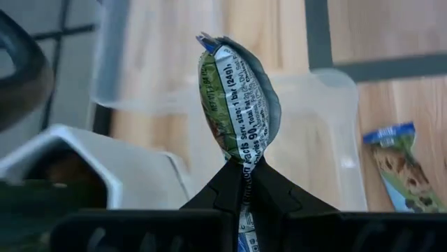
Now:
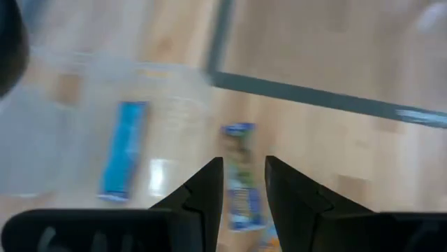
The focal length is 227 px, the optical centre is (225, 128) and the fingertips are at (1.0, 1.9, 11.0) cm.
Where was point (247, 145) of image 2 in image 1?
[413, 157]
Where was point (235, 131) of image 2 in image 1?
[388, 140]
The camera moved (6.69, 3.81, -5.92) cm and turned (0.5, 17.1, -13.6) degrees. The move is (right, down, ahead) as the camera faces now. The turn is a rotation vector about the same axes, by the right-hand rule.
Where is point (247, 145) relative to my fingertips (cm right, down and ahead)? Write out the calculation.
Same point in image 1: (413, 157)
Lens distortion: small
With the camera's turn undone = (413, 157) rotated by (-0.5, -17.1, 13.6) degrees = (310, 183)
Parallax in x = 310 − 247 = 63 px
Pixels from centre = 310 − 225 = 85 px
Depth = (focal length × move right − pixels from centre × move ahead) ÷ parallax = (227 × 6.69 − 85 × (-5.92)) ÷ 63 = (1518.63 − (-503.2)) ÷ 63 = 2021.83 ÷ 63 = 32.1 cm
Right of the camera = (x − centre x) × depth ÷ focal length = (247 − 225) × 32.1 ÷ 227 = 3.1 cm
Down from the camera = (y − centre y) × depth ÷ focal length = (145 − 128) × 32.1 ÷ 227 = 2.4 cm
From the fingertips = (right, down, depth) − fingertips = (3.1, 2.4, 32.1) − (1.0, 1.9, 11.0) = (2.1, 0.5, 21.1) cm
Between the fingers? no
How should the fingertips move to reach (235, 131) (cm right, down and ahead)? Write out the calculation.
Same point in image 1: (388, 140)
Lens distortion: small
With the camera's turn undone = (388, 140) rotated by (-0.5, -17.1, 13.6) degrees = (296, 166)
Parallax in x = 296 − 235 = 61 px
Pixels from centre = 296 − 225 = 71 px
Depth = (focal length × move right − pixels from centre × move ahead) ÷ parallax = (227 × 6.69 − 71 × (-5.92)) ÷ 61 = (1518.63 − (-420.32)) ÷ 61 = 1938.95 ÷ 61 = 31.8 cm
Right of the camera = (x − centre x) × depth ÷ focal length = (235 − 225) × 31.8 ÷ 227 = 1.4 cm
Down from the camera = (y − centre y) × depth ÷ focal length = (131 − 128) × 31.8 ÷ 227 = 0.4 cm
From the fingertips = (right, down, depth) − fingertips = (1.4, 0.4, 31.8) − (1.0, 1.9, 11.0) = (0.4, -1.5, 20.8) cm
Between the fingers? no
